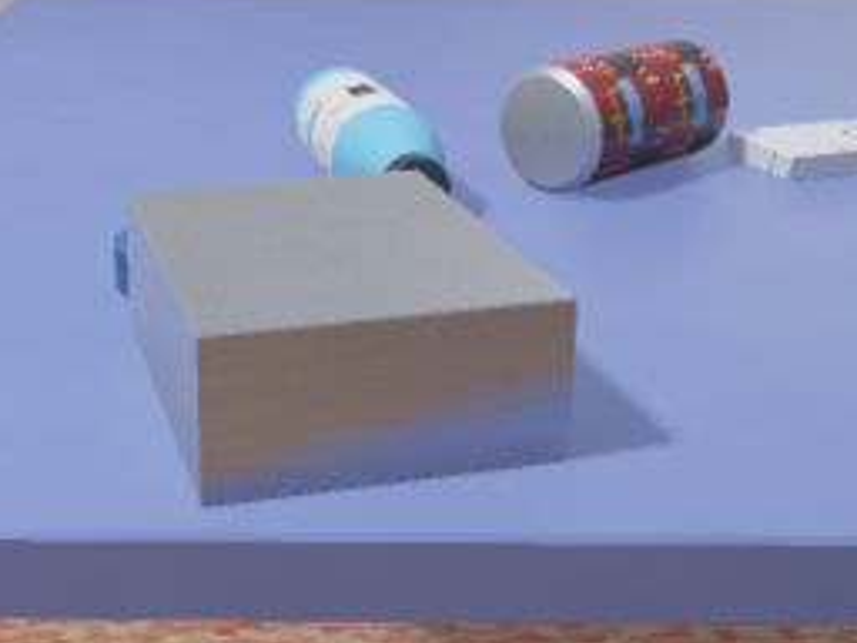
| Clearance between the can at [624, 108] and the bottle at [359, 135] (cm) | 4.6 |
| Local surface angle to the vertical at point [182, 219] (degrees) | 90 |
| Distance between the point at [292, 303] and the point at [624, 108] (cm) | 33.8 |
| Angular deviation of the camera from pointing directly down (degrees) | 68 |
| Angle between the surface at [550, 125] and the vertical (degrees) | 0 |
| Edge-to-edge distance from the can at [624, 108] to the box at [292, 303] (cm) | 16.1 |
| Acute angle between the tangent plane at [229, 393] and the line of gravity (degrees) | 0 |
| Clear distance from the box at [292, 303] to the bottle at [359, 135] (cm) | 6.4 |
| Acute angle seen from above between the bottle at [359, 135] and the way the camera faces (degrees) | 18 |
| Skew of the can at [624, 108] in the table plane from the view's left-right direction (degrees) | 46 |
